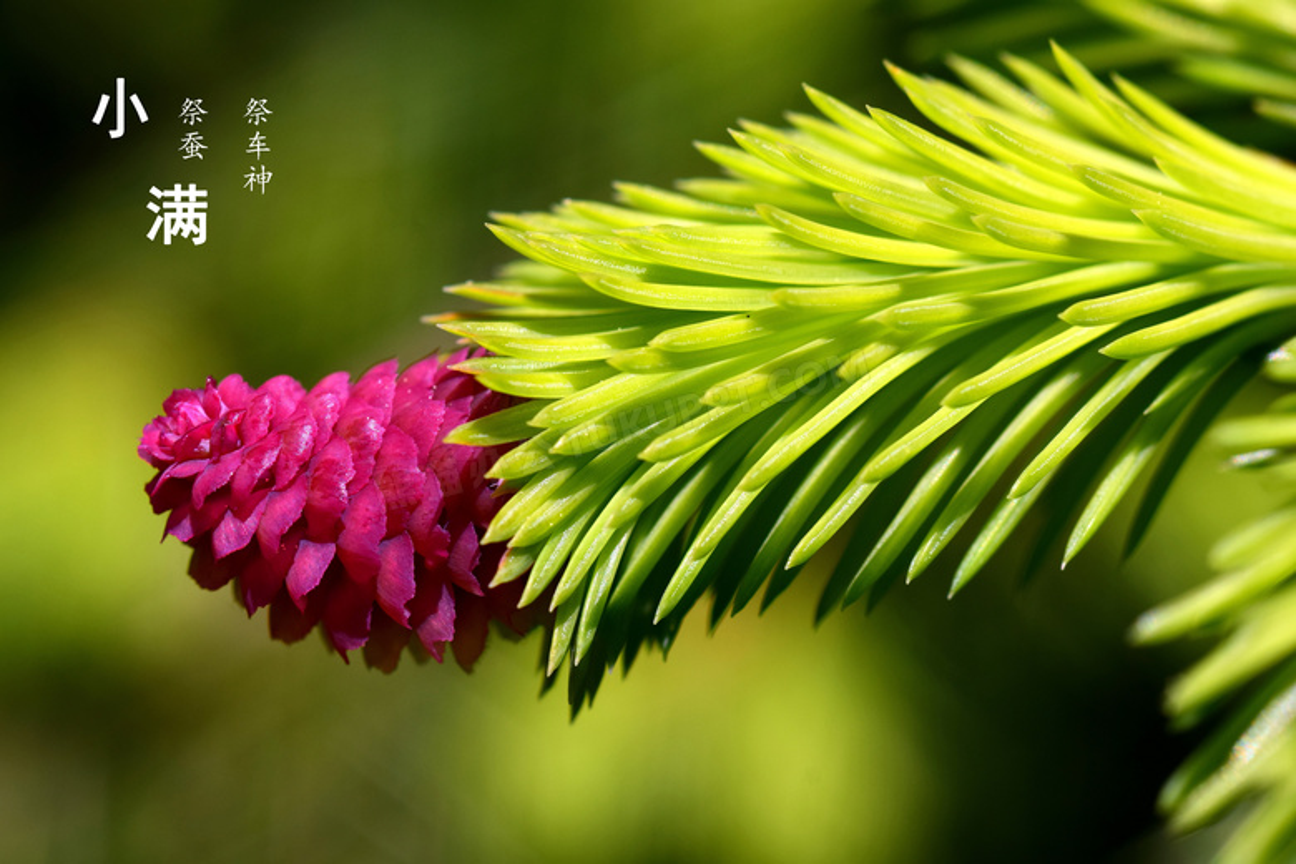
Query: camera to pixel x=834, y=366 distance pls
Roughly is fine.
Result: approx. 7 cm
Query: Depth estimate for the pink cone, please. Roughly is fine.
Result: approx. 7 cm
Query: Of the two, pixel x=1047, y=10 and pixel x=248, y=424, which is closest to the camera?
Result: pixel x=248, y=424
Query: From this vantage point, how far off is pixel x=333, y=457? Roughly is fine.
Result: approx. 8 cm
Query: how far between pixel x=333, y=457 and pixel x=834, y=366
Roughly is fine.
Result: approx. 3 cm
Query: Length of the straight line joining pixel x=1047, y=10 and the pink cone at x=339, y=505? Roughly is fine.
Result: approx. 6 cm
